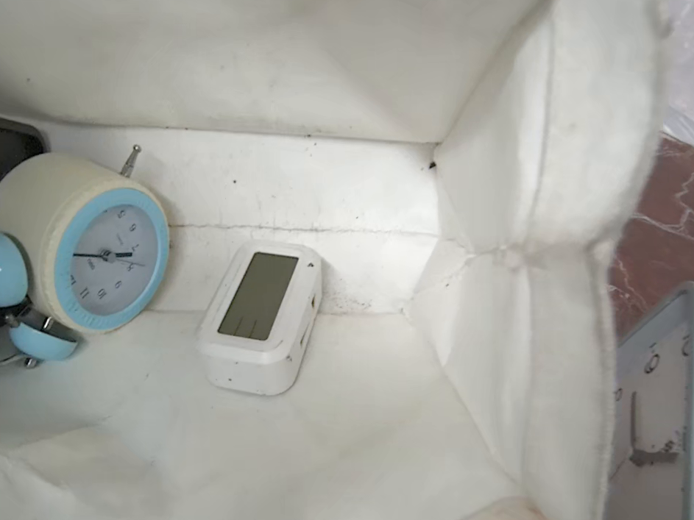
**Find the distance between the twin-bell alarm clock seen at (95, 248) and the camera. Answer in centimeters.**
25.3 centimeters

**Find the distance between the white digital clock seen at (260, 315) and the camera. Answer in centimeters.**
27.0 centimeters

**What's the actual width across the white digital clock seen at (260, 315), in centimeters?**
5.7 centimeters

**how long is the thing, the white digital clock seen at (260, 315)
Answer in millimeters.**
89 millimeters

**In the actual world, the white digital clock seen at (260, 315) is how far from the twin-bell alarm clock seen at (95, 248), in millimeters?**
89 millimeters

